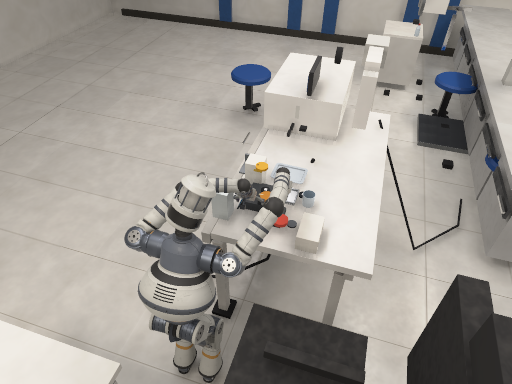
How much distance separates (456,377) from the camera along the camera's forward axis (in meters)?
1.109

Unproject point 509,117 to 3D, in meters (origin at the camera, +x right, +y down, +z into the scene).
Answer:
(1.992, -0.586, 2.975)

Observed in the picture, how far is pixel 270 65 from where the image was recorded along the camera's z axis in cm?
551.8

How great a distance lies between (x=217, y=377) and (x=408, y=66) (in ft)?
13.929

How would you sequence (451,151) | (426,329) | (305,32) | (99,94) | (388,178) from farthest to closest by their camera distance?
1. (305,32)
2. (99,94)
3. (451,151)
4. (388,178)
5. (426,329)

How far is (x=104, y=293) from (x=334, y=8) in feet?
17.720

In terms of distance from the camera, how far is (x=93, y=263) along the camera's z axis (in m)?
2.817

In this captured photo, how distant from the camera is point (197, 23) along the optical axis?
6.779m

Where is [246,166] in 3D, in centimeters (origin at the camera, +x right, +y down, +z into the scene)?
(-5.3, -14.3, 211.6)

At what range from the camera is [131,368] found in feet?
7.368

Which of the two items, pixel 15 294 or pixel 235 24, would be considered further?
pixel 235 24

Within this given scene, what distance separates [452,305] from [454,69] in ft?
17.161

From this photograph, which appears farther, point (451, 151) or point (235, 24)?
point (235, 24)

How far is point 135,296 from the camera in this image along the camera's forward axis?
2.611 m

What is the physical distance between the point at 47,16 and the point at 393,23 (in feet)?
16.955

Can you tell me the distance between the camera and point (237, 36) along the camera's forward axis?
6384 millimetres

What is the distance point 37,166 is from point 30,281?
142.2 centimetres

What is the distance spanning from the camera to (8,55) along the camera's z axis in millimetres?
5428

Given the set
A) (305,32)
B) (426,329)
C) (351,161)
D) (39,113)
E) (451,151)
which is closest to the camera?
(426,329)

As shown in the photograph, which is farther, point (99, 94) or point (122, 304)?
point (99, 94)

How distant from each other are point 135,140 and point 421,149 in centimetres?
302.3

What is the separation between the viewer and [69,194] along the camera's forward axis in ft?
11.095

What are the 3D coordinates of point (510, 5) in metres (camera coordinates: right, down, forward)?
(3.585, -2.627, 5.333)
